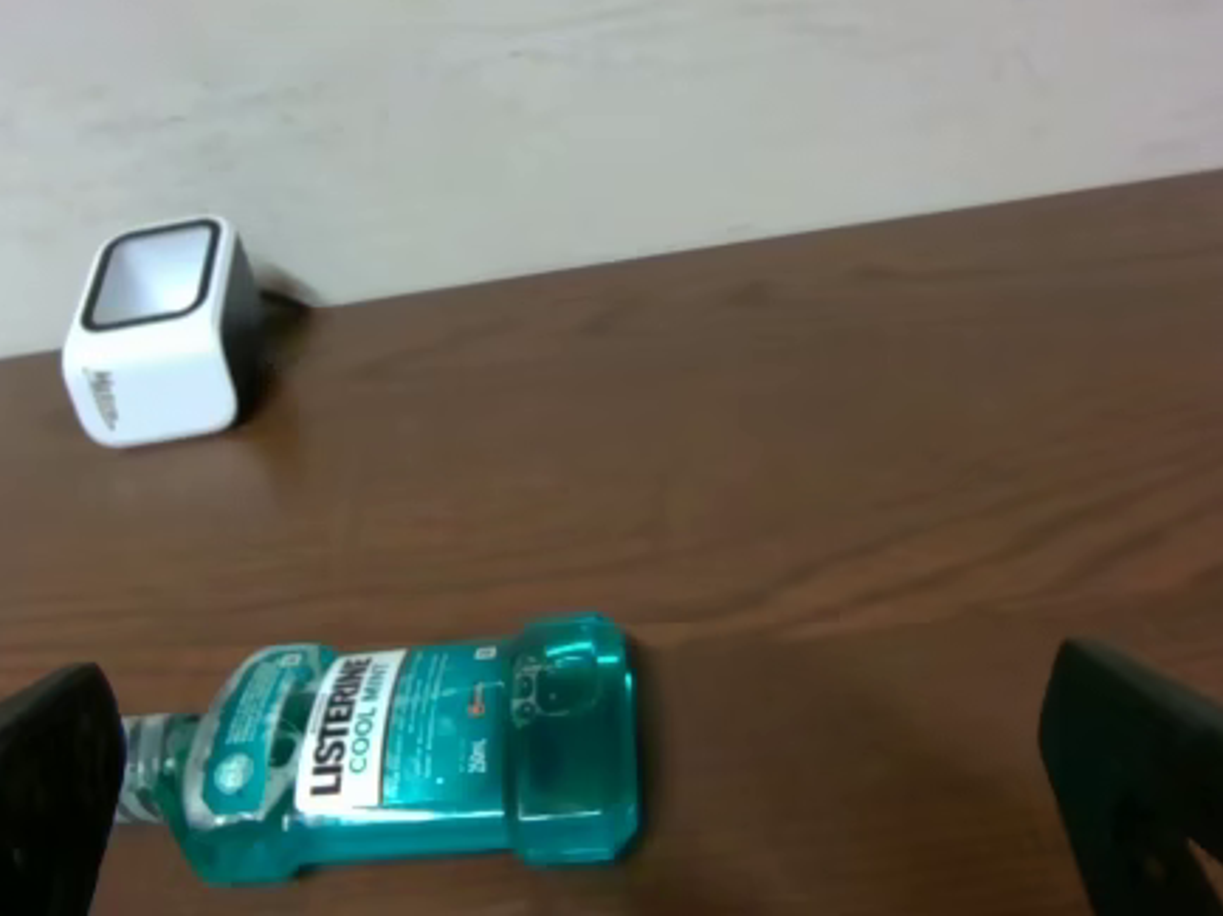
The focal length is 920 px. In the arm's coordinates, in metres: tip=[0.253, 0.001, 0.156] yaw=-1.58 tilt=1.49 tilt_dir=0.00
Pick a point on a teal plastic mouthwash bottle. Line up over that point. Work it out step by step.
Teal plastic mouthwash bottle: at (441, 748)
Going straight down, the gripper lands: below the image
Gap right in the image ≈ -0.055 m
Gap up in the image ≈ 0.106 m
Image right, in the arm's axes = (cos(yaw), sin(yaw)) = (cos(-1.58), sin(-1.58)) = (-0.009, -1.000)
Image up, in the arm's axes = (-sin(yaw), cos(yaw)) = (1.000, -0.009)
Move = gap right × image right + gap up × image up = -0.055 × (-0.009, -1.000) + 0.106 × (1.000, -0.009) = (0.106, 0.054) m
New position = tip + move = (0.253, 0.001) + (0.106, 0.054) = (0.359, 0.055) m
Length of the move = √(0.106² + 0.054²) = 0.119 m
Lined up already (within 0.02 m)? 0.119 ≥ 0.02, so no
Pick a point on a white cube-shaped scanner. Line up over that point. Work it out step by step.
White cube-shaped scanner: at (164, 333)
Going straight down, the gripper lands: below the image
Gap right in the image ≈ -0.223 m
Gap up in the image ≈ 0.361 m
Image right, in the arm's axes = (cos(yaw), sin(yaw)) = (cos(-1.58), sin(-1.58)) = (-0.009, -1.000)
Image up, in the arm's axes = (-sin(yaw), cos(yaw)) = (1.000, -0.009)
Move = gap right × image right + gap up × image up = -0.223 × (-0.009, -1.000) + 0.361 × (1.000, -0.009) = (0.363, 0.220) m
New position = tip + move = (0.253, 0.001) + (0.363, 0.220) = (0.616, 0.221) m
Length of the move = √(0.363² + 0.220²) = 0.424 m
Lined up already (within 0.02 m)? 0.424 ≥ 0.02, so no
